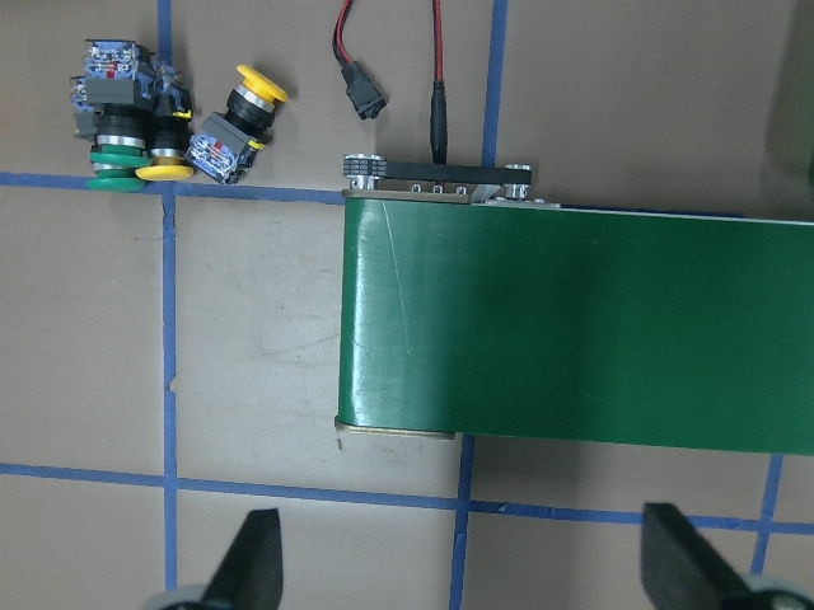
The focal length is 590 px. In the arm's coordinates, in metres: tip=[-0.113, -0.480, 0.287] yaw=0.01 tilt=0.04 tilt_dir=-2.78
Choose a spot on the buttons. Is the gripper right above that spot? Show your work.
Buttons: pixel (135, 127)
Going straight down, the gripper lands at: (445, 351)
Gap right in the image ≈ -0.203 m
Gap up in the image ≈ 0.151 m
Image right, in the arm's axes = (cos(yaw), sin(yaw)) = (cos(0.01), sin(0.01)) = (1.000, 0.010)
Image up, in the arm's axes = (-sin(yaw), cos(yaw)) = (-0.010, 1.000)
Move = gap right × image right + gap up × image up = -0.203 × (1.000, 0.010) + 0.151 × (-0.010, 1.000) = (-0.205, 0.149) m
New position = tip + move = (-0.113, -0.480) + (-0.205, 0.149) = (-0.318, -0.331) m
Distance to move = √((-0.205)² + 0.149²) = 0.253 m
Lined up (within 0.02 m)? 0.253 ≥ 0.02, so no
